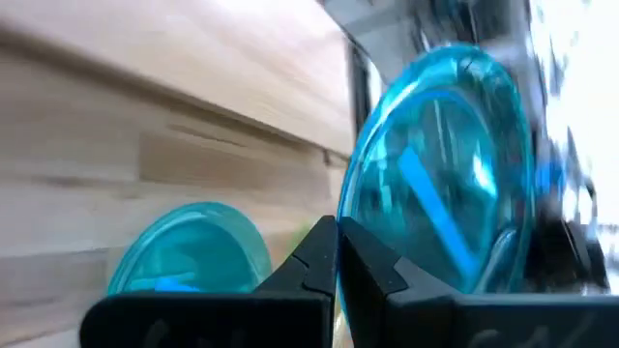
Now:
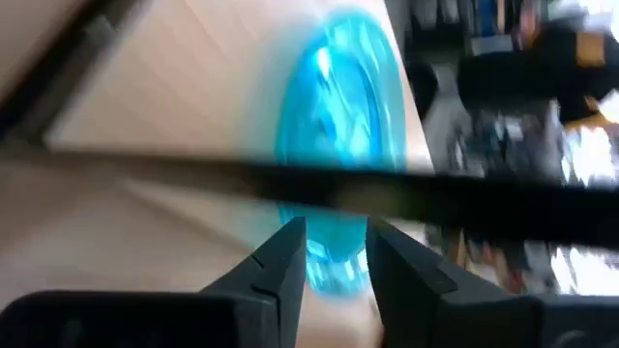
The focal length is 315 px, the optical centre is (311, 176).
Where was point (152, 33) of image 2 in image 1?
out of view
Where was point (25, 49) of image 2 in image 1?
out of view
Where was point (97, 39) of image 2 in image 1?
out of view
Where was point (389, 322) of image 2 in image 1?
on the gripper
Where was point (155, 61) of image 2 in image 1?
out of view
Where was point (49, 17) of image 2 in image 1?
out of view
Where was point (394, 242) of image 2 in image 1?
on the gripper
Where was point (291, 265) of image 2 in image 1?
on the gripper
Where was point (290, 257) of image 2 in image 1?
on the gripper
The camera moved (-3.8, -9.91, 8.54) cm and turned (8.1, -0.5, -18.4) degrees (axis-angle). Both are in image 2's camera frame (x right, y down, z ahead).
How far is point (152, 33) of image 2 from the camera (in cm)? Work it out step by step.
Match in image 1: out of view, so can't triangulate
Depth by eye ≈ 12.8 cm
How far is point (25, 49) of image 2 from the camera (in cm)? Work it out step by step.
Match in image 1: out of view, so can't triangulate
Depth by eye ≈ 9.5 cm
